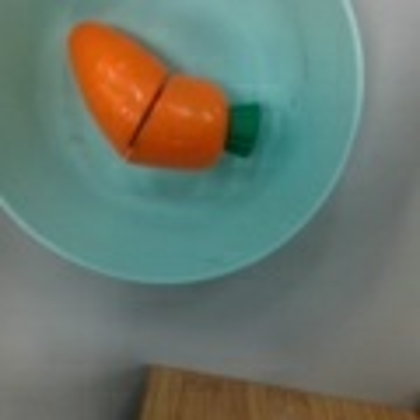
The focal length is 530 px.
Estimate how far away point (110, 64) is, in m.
0.19
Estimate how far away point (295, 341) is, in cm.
25.6
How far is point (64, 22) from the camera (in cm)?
20.2
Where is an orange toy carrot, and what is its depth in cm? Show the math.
Position in the image: (152, 117)
Edges: (75, 69), (223, 149)
Span in pixels = sqrt((223 - 75)^2 + (149 - 69)^2) = 168 px
Actual span: about 6.0 cm
Distance from the camera = focal length * actual span / span in pixels = 530 * 6.0 / 168 = 18.9 cm
